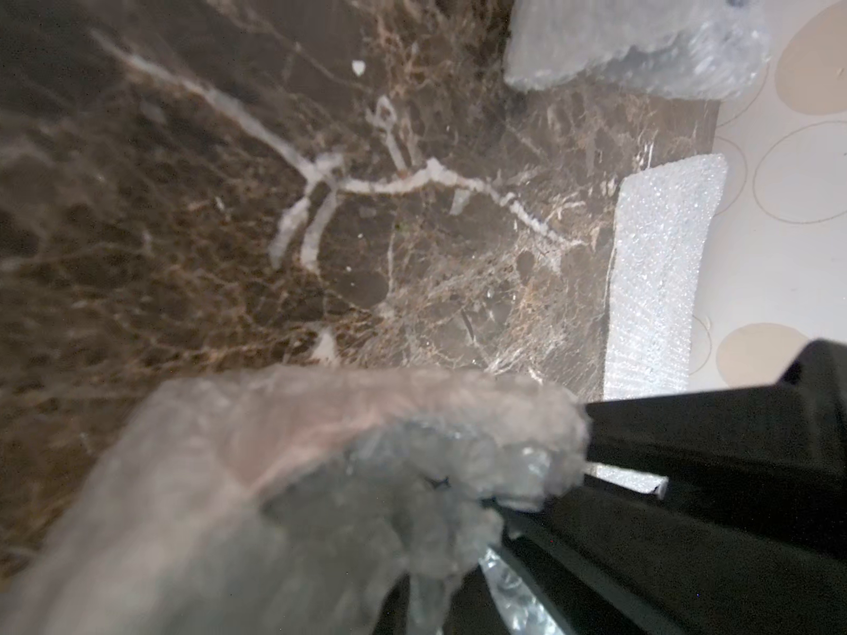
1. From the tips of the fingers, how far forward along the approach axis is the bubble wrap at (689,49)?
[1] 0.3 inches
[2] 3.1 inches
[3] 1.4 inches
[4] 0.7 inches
2
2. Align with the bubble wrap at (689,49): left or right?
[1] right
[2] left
1
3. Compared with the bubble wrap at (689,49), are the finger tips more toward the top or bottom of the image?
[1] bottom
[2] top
1
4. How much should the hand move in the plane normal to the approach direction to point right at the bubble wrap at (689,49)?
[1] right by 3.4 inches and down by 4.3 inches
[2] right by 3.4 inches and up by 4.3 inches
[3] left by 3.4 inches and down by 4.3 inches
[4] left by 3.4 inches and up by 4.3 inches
2
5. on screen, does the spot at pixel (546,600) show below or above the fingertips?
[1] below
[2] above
1
